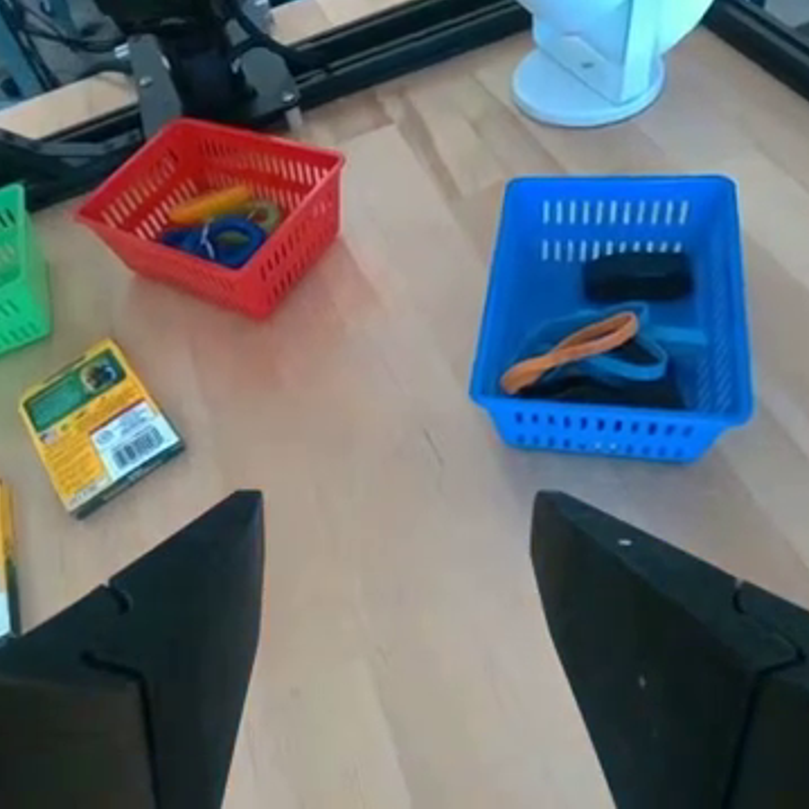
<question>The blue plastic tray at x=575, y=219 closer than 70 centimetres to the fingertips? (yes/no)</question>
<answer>yes</answer>
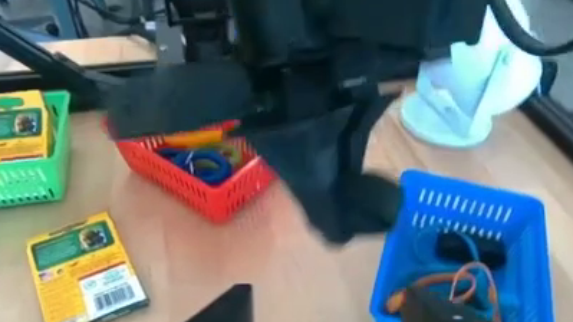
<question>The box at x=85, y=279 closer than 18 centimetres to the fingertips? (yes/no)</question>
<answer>no</answer>
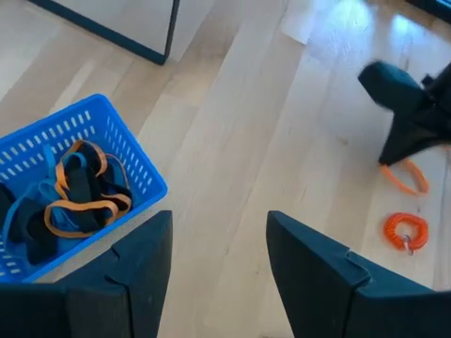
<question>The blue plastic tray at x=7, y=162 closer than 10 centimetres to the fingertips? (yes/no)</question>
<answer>no</answer>
